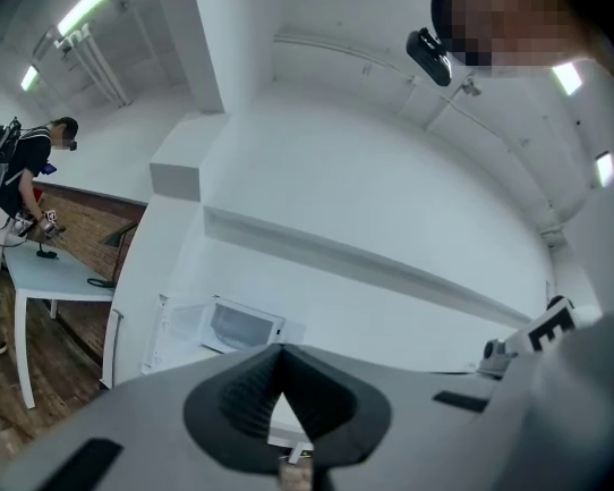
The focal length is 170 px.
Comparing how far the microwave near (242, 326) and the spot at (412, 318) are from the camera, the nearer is the microwave near (242, 326).
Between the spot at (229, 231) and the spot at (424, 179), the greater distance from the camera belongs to the spot at (424, 179).
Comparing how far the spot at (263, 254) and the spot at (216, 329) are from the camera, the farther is the spot at (263, 254).
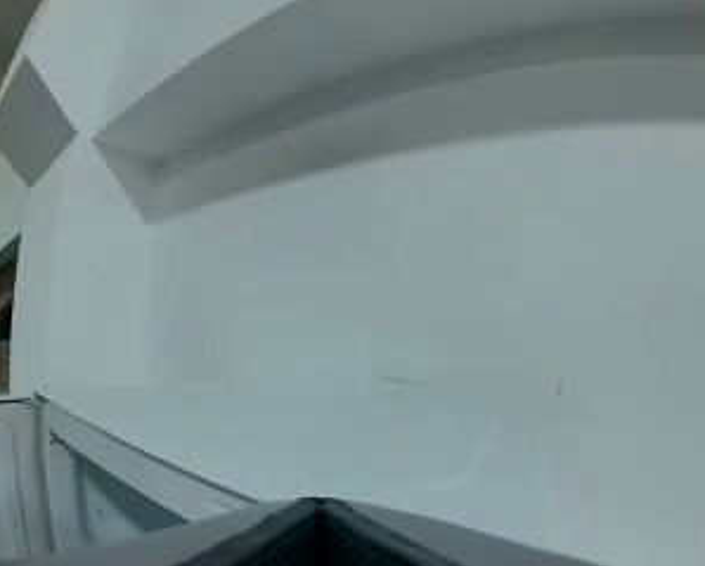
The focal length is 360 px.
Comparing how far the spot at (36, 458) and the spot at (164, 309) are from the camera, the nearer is the spot at (36, 458).
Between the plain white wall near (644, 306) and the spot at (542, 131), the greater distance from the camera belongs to the spot at (542, 131).
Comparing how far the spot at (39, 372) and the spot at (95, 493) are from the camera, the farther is the spot at (39, 372).
